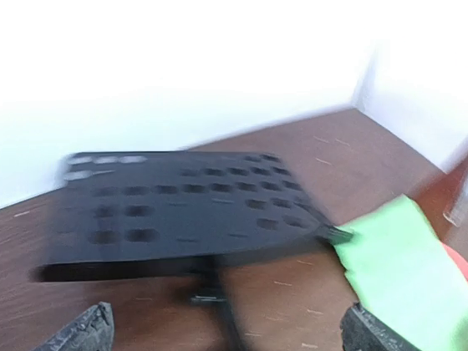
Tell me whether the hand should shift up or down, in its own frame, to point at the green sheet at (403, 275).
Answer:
down
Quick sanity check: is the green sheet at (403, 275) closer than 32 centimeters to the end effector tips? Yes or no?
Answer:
no
